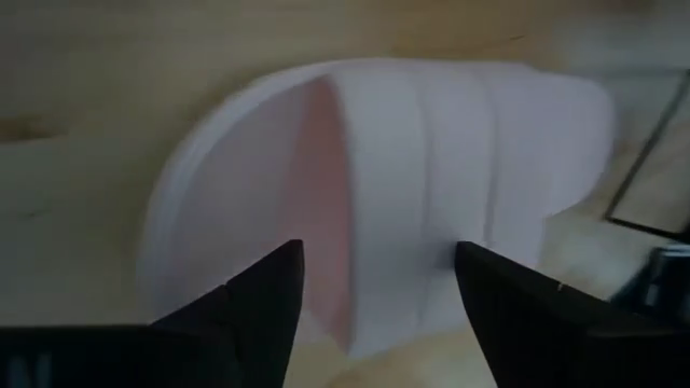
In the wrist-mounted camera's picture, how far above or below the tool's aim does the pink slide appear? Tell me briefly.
3.2 centimetres up relative to the gripper axis.
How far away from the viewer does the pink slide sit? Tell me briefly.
9.4 centimetres or so.
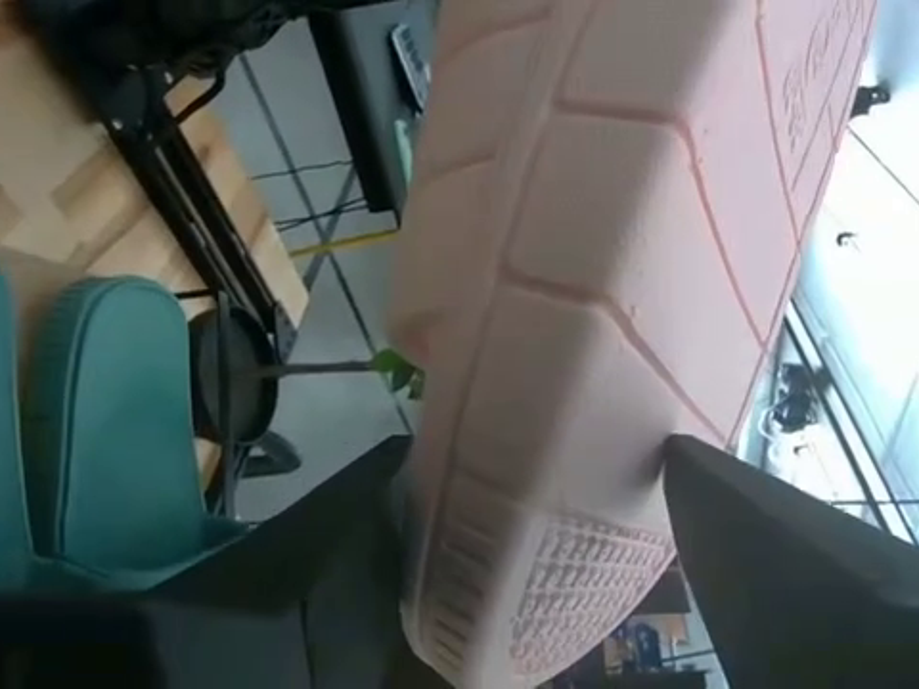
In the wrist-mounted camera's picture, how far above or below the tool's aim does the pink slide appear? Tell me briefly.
5.6 centimetres up relative to the gripper axis.
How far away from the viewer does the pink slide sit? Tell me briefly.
7.7 centimetres or so.
